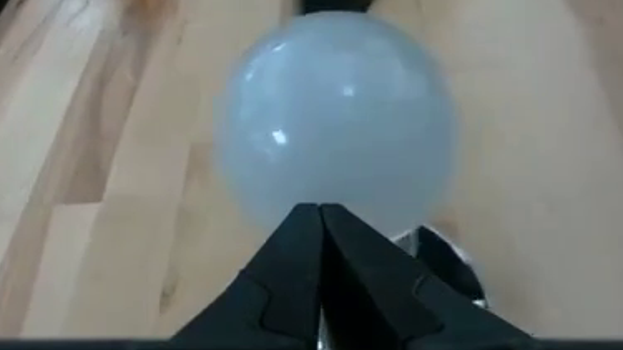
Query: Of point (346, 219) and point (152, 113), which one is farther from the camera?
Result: point (152, 113)
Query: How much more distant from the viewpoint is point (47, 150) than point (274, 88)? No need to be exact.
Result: 19 cm
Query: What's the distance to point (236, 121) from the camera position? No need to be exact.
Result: 13 cm
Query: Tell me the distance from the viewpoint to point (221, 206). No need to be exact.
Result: 28 cm
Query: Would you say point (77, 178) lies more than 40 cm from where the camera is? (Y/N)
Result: N
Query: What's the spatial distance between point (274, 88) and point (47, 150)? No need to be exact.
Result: 25 cm
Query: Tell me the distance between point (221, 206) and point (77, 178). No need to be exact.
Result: 9 cm
